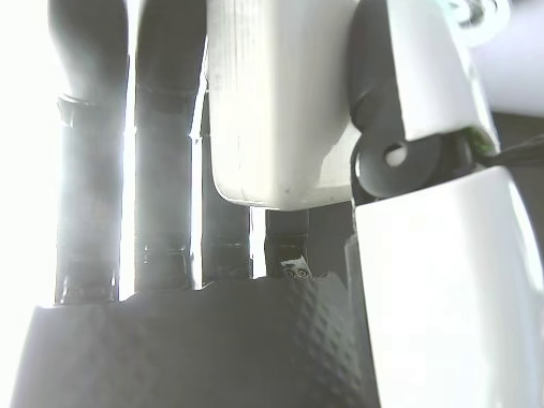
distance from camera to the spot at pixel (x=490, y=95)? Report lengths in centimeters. 56.3 centimeters
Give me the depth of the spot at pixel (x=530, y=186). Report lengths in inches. 24.8 inches
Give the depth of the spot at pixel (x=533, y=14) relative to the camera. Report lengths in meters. 0.304 meters
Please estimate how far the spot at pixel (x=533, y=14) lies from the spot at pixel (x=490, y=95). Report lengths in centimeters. 28.9 centimeters
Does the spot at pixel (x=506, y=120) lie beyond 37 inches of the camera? no
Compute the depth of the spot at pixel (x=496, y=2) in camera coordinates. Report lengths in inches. 10.5 inches
